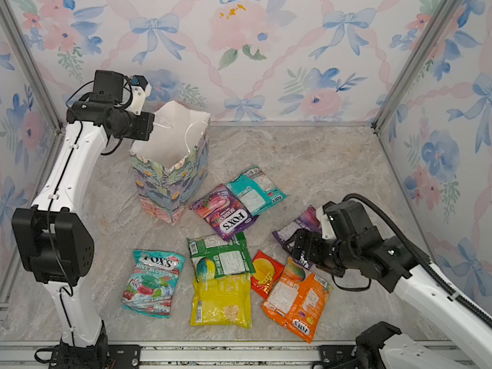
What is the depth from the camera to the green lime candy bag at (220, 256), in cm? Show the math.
Actual span ≈ 16.3 cm
Opposite edges: (191, 260), (250, 252)
Span in pixels = √((250 - 191)² + (260 - 252)²) = 60 px
Focal length ≈ 340 px
Depth = focal length × actual span / span in pixels = 340 × 16.3 / 60 = 92.4 cm
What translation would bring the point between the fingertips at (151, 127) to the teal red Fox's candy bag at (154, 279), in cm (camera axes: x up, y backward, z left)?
-38.4, 3.4, -1.1
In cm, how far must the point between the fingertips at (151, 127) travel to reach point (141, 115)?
10.5
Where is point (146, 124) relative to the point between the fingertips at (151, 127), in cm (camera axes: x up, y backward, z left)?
-0.4, 10.9, -0.3
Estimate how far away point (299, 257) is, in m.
0.711
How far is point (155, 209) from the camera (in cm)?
95.1
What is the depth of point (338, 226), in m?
0.626
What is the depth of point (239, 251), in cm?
89.7
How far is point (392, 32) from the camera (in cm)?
99.6
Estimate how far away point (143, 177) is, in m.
0.832
